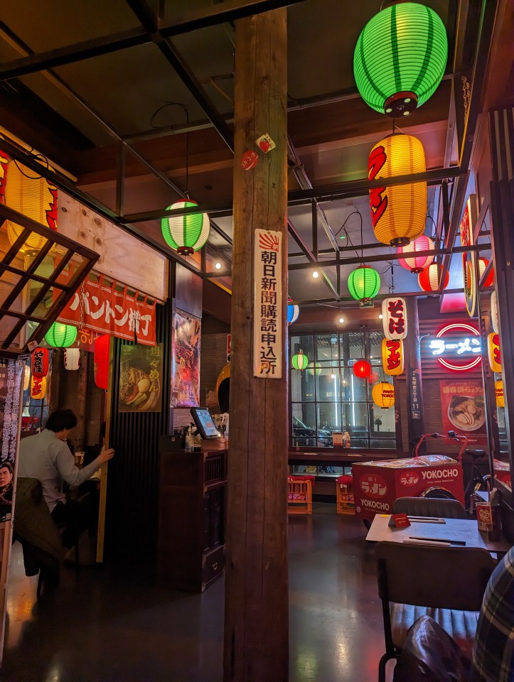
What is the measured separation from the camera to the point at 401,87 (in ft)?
8.83

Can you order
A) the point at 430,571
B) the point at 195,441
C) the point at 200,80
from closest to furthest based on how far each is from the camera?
the point at 430,571
the point at 200,80
the point at 195,441

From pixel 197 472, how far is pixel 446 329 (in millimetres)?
7613

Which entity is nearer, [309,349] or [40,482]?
[40,482]

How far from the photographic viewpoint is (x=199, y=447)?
530 cm

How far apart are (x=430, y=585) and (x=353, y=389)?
9918 mm

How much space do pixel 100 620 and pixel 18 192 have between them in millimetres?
3763

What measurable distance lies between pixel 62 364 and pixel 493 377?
9379mm

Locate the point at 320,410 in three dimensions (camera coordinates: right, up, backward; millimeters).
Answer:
(1686, -1847, -12305)

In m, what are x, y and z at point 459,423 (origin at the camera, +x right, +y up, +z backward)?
(4.60, -1.86, -10.48)

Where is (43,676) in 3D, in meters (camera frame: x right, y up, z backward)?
(-1.47, -2.30, -3.16)

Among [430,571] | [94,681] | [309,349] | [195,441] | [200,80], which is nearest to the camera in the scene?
[430,571]

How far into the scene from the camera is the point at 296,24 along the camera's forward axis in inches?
148

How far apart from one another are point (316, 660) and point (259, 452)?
2.04 metres

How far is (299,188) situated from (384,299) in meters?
4.18

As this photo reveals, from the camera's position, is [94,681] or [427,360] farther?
[427,360]

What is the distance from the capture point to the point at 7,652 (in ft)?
11.4

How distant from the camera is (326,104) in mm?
4680

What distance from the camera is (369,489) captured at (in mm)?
7000

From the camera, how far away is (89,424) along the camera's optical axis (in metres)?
10.5

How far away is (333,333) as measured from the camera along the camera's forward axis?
1218 centimetres

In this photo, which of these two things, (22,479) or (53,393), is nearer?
(22,479)

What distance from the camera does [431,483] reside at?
23.1ft
